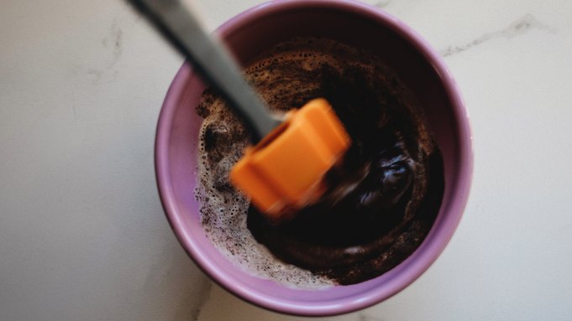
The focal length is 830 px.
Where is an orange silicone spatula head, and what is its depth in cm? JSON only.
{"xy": [292, 160], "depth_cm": 32.5}
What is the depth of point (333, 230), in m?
0.374
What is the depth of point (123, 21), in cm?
38.9
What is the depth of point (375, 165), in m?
0.380
